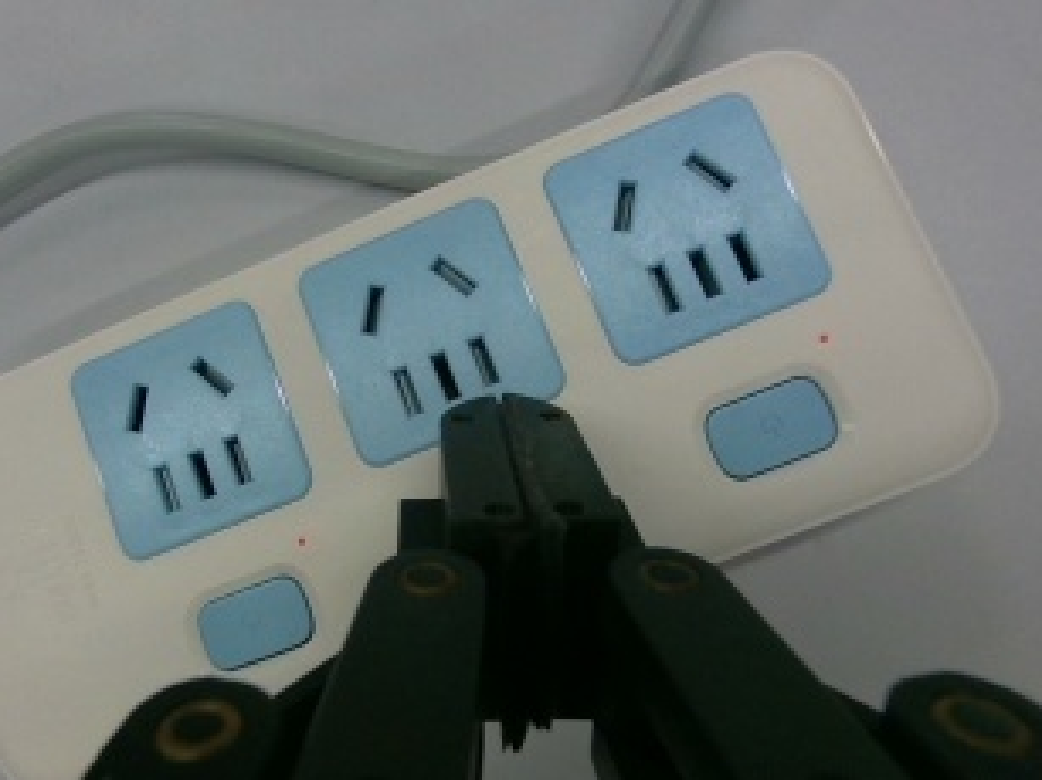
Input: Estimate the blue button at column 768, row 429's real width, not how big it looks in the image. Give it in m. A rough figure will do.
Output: To grasp the blue button at column 768, row 429, the gripper must open about 0.01 meters.
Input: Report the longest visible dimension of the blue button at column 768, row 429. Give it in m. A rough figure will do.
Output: At its longest, the blue button at column 768, row 429 measures roughly 0.02 meters.
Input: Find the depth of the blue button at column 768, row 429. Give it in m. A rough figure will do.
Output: Relative to the camera, the blue button at column 768, row 429 sits at a depth of 0.11 meters.
